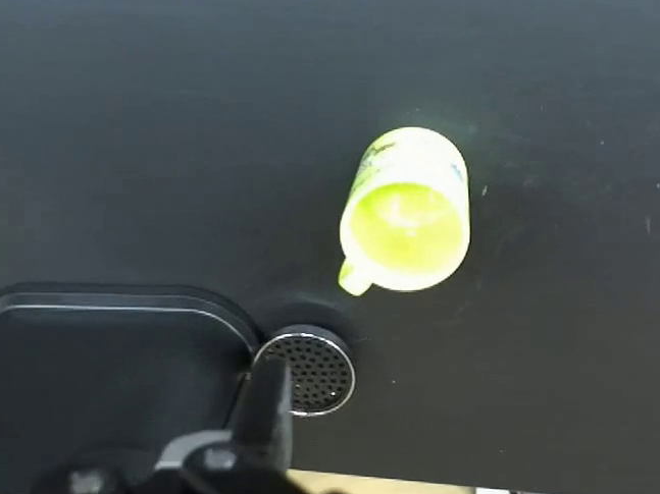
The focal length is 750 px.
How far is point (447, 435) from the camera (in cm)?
72.8
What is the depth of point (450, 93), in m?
0.544
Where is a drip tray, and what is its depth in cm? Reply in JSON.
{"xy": [319, 370], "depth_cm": 66.3}
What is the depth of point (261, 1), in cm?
52.4
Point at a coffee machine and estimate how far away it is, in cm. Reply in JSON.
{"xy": [55, 400], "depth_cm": 56.3}
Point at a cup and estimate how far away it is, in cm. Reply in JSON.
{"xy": [406, 210], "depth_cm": 53.6}
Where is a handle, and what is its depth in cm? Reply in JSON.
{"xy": [354, 280], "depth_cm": 54.4}
